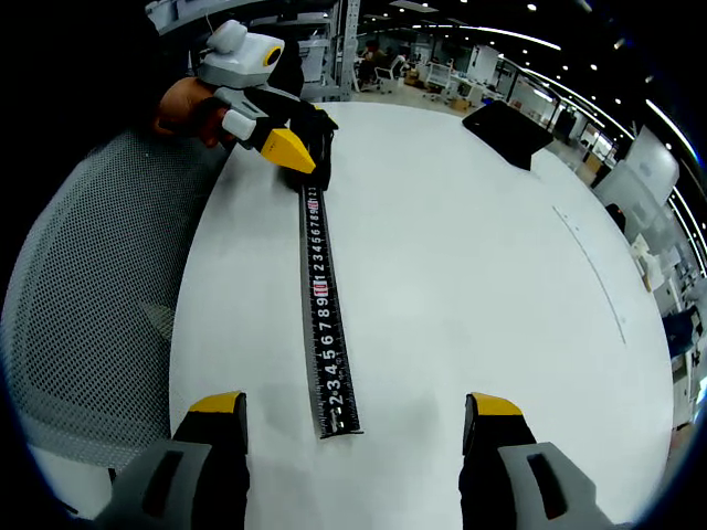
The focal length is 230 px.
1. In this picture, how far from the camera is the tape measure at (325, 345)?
Somewhere near 14.6 centimetres.
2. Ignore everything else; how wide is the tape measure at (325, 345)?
2.5 centimetres
